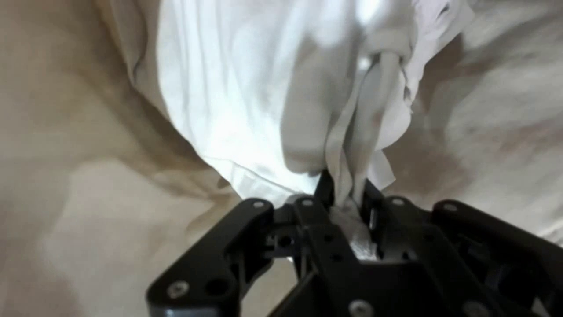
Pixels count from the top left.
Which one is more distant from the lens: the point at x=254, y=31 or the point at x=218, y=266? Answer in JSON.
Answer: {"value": "point at x=254, y=31"}
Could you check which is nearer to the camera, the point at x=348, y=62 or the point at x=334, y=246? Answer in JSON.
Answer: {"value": "point at x=334, y=246"}
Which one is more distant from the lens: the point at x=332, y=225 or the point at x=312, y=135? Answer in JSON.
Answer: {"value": "point at x=312, y=135"}
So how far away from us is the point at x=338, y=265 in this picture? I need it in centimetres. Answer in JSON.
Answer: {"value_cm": 8.6}
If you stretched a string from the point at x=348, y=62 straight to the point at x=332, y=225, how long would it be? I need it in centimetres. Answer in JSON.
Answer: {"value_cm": 8.1}
